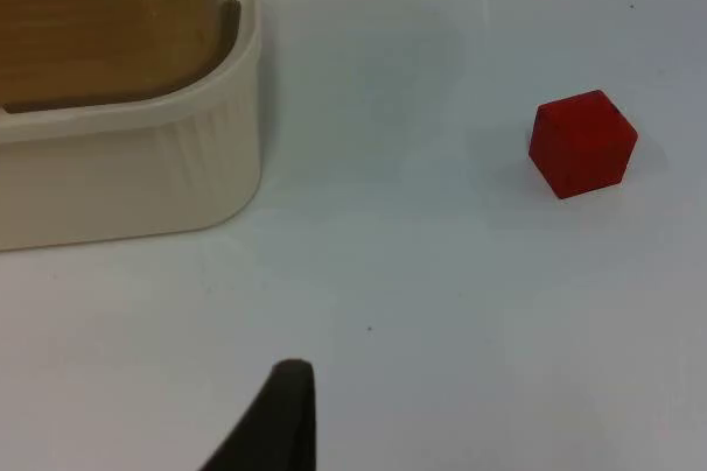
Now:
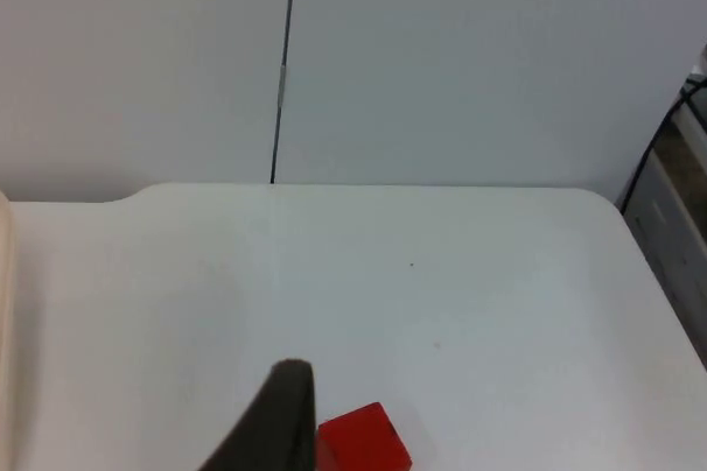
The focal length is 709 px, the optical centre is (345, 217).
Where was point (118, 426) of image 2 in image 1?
[348, 128]
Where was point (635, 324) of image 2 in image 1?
out of view
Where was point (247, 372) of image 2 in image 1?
[464, 92]
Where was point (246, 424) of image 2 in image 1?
on the gripper
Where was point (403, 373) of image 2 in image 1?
[625, 93]
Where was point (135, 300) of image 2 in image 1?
[357, 40]
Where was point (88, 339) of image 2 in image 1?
[317, 68]
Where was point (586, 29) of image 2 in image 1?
out of view
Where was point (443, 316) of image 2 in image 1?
[671, 47]
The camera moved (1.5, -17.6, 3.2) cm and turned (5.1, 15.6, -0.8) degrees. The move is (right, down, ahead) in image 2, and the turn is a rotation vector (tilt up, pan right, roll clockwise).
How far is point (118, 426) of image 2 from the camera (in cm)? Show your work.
In image 1: (348, 128)
Lens distortion: small
With the camera's turn undone = (348, 128) rotated by (-5.1, -15.6, 0.8) degrees = (152, 189)
Shift in y = 189 - 426 = -237 px
Pixels from centre = 189 - 217 = -28 px
Depth = (focal length * move down - pixels from centre * move ahead) / shift = (709 * (-17.6) - (-28) * 3.2) / (-237) = (-12478.4 - (-89.6)) / (-237) = -12388.8 / (-237) = 52.3 cm
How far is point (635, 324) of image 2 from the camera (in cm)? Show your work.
In image 1: out of view, so can't triangulate
Depth ~ 67.8 cm
